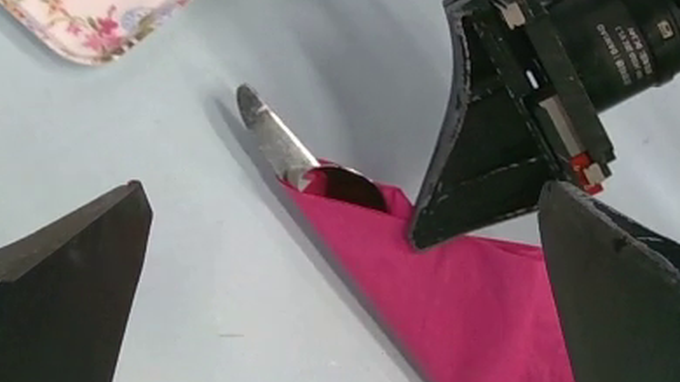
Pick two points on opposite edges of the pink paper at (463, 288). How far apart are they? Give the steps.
Physical span ≈ 8.5 cm
Endpoints: (396, 342), (521, 244)
Apparent span = √((521 − 396)² + (342 − 244)²) = 159 px
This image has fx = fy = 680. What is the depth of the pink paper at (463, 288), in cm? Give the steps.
Distance = focal length × physical span / apparent span = 680 × 8.5 / 159 = 36.4 cm
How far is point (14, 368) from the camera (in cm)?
9.2
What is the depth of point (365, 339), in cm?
35.8
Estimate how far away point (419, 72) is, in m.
0.425
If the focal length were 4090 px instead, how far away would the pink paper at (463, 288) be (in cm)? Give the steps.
Distance = focal length × physical span / apparent span = 4090 × 8.5 / 159 = 218.6 cm
